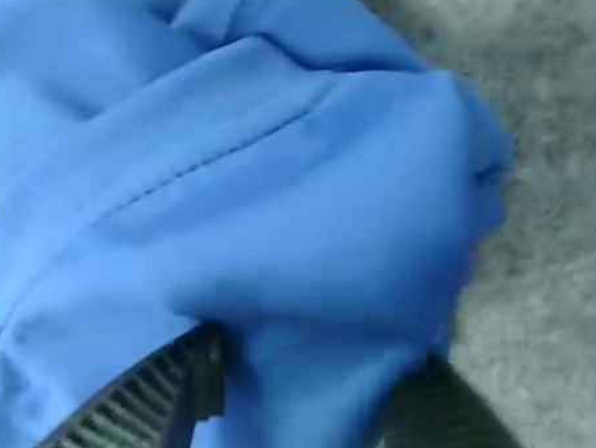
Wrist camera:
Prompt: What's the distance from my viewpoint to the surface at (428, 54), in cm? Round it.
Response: 19 centimeters.

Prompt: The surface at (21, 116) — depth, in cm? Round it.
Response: 13 centimeters.

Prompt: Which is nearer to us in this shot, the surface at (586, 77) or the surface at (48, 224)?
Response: The surface at (48, 224).

